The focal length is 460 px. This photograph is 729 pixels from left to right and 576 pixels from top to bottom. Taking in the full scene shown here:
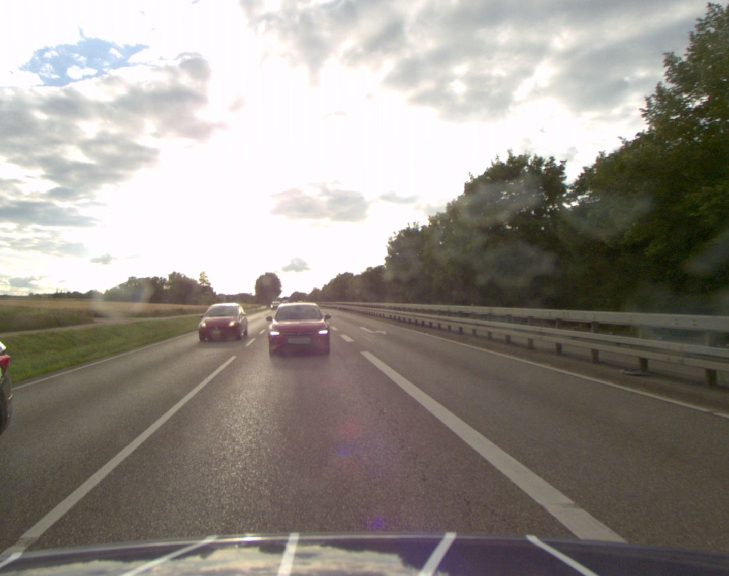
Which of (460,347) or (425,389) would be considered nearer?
(425,389)

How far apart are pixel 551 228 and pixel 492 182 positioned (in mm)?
7218

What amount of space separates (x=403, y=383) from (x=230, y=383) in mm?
3421

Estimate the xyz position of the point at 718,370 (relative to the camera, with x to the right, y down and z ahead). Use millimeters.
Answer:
(4713, 1132, 7080)

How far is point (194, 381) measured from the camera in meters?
9.29

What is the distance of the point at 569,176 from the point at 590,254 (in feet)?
44.8

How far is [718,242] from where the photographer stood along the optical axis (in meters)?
18.6

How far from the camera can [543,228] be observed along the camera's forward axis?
1496 inches

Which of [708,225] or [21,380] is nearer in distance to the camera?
[21,380]

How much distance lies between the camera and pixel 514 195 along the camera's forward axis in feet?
124

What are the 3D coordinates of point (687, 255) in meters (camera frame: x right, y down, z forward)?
(14.11, -1.38, 23.24)

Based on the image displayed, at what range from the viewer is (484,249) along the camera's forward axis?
4036 centimetres

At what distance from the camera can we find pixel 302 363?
11.8m

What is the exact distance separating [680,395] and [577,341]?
2621mm

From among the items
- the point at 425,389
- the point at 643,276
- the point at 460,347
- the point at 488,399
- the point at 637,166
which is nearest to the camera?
the point at 488,399

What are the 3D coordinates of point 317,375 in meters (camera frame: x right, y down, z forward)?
(-1.06, 1.89, 9.80)

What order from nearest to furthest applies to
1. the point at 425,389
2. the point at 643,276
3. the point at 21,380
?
the point at 425,389 < the point at 21,380 < the point at 643,276

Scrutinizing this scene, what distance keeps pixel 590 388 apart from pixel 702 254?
18.3 m

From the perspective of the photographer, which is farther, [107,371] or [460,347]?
[460,347]

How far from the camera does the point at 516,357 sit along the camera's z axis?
11986 mm

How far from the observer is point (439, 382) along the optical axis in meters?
9.22

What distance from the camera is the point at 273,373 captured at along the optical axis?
1023 centimetres

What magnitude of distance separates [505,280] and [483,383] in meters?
37.9
